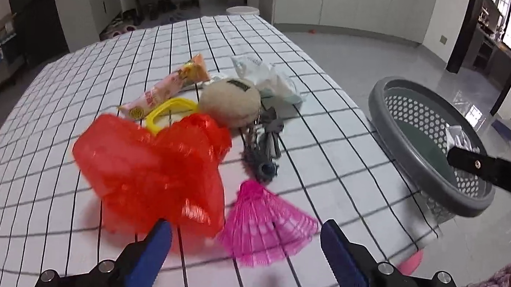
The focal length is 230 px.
Q: Suppose the picture is rotated 270 degrees counterclockwise. Is the red plastic bag @ (147, 177) then in the bottom or top half?
A: Top.
Q: If the camera pans left, does the red plastic bag @ (147, 177) leave the frame earlier or later than whatever is at the centre right now?
A: Later.
